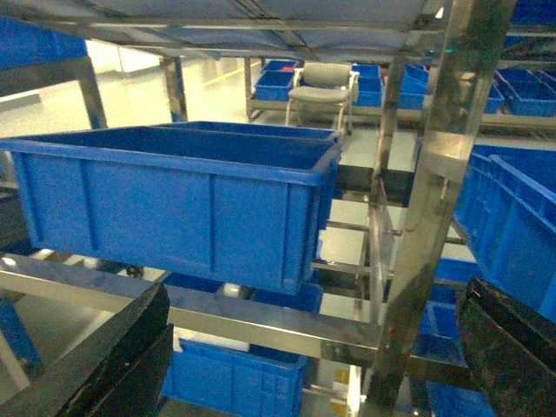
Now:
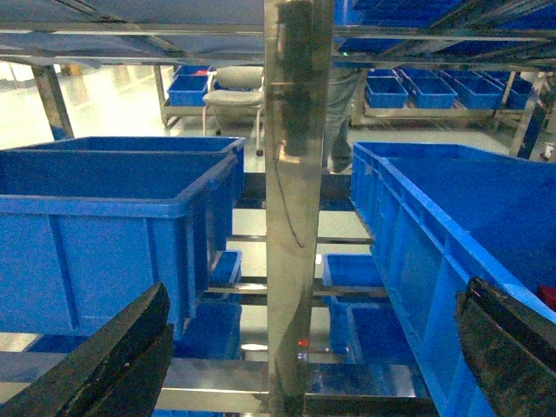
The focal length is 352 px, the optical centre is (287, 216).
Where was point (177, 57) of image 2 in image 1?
[295, 51]
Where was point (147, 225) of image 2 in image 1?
[287, 189]
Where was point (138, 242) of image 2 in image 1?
[277, 205]
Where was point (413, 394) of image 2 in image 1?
hidden
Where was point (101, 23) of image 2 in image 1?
[256, 19]
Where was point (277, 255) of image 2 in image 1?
[417, 219]
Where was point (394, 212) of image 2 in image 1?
[504, 208]
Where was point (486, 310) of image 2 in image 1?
on the gripper
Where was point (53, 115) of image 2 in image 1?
[174, 101]
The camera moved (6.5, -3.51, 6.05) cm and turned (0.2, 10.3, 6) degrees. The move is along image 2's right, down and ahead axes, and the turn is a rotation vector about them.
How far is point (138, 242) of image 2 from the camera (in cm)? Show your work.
Same point in image 1: (277, 205)
Lens distortion: small
Corrected for the turn = (277, 205) rotated by (-0.2, -10.3, -6) degrees = (212, 211)
Disparity in x = 212 - 138 = 74 px
Pixels from centre = 212 - 287 = -75 px
Depth = (focal length · move right - pixels from centre · move ahead) / disparity = (352 · 6.5 - (-75) · 6.05) / 74 = (2288 - (-453.75)) / 74 = 2741.75 / 74 = 37.1 cm
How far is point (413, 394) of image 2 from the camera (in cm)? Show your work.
Same point in image 1: hidden, so can't triangulate
Estimated depth ≈ 36.2 cm
